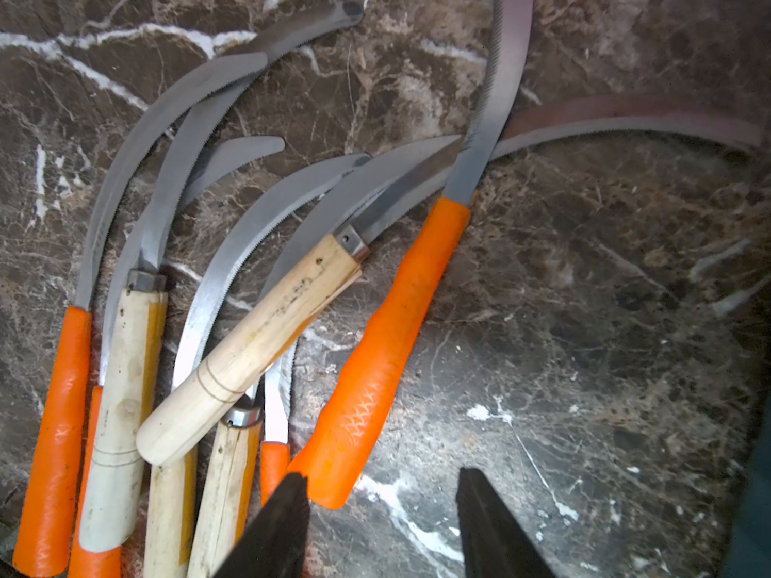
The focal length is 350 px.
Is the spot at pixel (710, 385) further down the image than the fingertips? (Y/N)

N

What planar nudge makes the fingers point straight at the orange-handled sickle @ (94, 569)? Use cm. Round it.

17cm left, 13cm down

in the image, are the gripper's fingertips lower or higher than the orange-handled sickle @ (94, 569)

Higher

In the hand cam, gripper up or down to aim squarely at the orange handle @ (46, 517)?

Down

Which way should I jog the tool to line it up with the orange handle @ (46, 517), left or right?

Left

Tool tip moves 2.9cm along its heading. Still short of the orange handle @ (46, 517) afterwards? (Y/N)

Y

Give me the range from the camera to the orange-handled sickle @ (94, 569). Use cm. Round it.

Around 20cm

